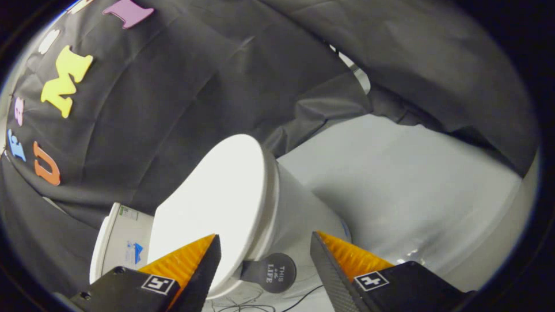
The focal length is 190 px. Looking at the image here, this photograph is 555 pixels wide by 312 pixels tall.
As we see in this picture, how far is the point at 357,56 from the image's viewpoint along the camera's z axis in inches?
19.09

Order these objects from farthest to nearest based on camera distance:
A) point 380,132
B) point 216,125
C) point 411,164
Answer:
point 216,125, point 380,132, point 411,164

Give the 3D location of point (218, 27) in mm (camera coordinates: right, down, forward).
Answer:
(-240, -641, 577)

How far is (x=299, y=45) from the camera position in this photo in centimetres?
67.0

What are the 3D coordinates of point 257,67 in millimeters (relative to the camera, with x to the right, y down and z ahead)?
(-87, -468, 753)

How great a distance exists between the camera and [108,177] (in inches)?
29.80

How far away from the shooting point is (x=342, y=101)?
785 mm

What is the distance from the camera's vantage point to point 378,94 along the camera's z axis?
596 mm

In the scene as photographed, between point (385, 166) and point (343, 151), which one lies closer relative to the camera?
point (385, 166)

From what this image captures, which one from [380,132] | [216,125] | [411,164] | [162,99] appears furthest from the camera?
[216,125]

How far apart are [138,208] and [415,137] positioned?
1.558 metres

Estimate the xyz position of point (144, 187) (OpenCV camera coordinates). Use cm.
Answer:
(-81.7, 21.5, 90.9)

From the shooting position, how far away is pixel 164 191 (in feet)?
3.233

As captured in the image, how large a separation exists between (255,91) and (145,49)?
60.4cm

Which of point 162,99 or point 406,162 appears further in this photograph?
point 162,99

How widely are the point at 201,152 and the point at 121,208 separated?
56.9 centimetres

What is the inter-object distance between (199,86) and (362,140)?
0.739 meters

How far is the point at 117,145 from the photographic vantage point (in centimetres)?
70.4

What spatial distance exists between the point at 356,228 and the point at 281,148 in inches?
26.49

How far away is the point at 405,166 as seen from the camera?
0.431m

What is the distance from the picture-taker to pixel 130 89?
0.595m

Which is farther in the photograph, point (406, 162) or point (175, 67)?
point (175, 67)

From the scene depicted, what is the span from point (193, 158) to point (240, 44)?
714mm
